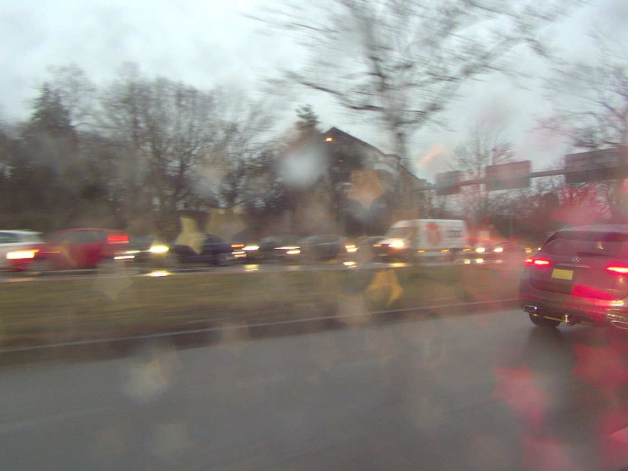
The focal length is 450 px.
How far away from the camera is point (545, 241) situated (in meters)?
6.09

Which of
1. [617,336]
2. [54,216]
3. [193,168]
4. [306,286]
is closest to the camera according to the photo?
[617,336]

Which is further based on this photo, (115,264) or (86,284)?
(115,264)

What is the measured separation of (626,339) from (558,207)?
63.9 inches

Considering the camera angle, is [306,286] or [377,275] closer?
[306,286]

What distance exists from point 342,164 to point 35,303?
3756 centimetres

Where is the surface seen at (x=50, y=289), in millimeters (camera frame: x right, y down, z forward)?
(-5698, 1133, 9328)

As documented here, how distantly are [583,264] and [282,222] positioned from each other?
1495 inches

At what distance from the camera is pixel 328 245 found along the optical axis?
82.8ft

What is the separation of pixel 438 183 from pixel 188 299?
3748cm

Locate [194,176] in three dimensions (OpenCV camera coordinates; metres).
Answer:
(-11.22, -5.32, 41.37)

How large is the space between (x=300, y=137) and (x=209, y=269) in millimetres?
37440

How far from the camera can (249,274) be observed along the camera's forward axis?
1291cm

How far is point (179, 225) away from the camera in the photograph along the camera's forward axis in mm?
36580

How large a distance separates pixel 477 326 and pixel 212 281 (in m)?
6.78

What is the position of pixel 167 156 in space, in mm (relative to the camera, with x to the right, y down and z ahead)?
(-12287, -6358, 36949)

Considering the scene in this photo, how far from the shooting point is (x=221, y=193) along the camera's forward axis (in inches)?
1475

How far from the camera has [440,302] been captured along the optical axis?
8.48 m

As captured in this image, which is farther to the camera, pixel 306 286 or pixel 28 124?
pixel 28 124

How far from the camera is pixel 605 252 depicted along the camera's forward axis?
5.70 meters

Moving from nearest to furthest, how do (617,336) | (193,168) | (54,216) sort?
(617,336) < (54,216) < (193,168)

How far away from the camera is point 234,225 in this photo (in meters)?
37.5

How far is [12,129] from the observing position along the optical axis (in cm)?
2758
